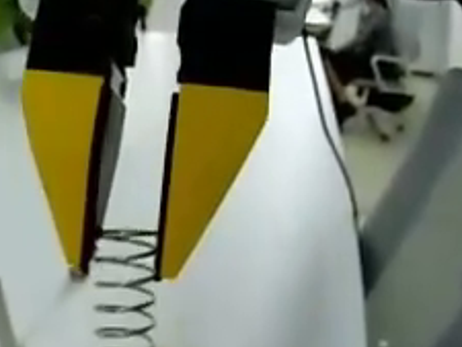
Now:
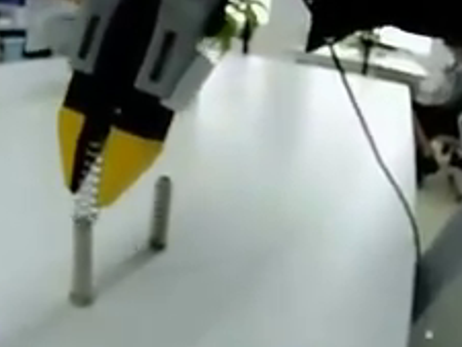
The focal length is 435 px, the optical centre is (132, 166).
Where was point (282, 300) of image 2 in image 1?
[224, 306]
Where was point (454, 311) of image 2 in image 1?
[408, 278]
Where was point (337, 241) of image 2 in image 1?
[270, 224]
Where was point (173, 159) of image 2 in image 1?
hidden
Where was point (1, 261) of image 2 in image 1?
out of view
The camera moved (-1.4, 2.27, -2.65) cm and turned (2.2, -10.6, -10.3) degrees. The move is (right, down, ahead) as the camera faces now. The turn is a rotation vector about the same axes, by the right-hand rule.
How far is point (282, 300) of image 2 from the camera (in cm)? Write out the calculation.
Same point in image 1: (224, 306)
Lens distortion: too large to triangulate
Estimated depth ≈ 28.1 cm
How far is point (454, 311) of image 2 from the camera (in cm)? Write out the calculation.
Same point in image 1: (408, 278)
Lens distortion: too large to triangulate
Estimated depth ≈ 25.0 cm
